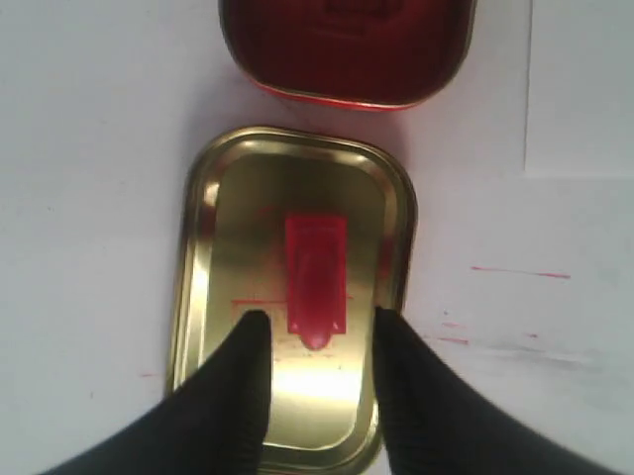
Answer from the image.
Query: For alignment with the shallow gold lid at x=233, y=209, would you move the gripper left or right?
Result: left
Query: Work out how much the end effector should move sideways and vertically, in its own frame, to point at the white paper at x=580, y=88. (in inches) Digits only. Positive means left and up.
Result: (-3.9, 2.0)
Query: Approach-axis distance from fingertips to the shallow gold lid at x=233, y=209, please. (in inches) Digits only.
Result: 2.9
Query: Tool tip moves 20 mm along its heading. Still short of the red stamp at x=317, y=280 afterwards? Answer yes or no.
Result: Yes
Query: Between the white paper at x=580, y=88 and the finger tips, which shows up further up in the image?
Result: The white paper at x=580, y=88
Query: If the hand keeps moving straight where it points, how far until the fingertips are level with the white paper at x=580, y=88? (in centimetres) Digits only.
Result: 9.0
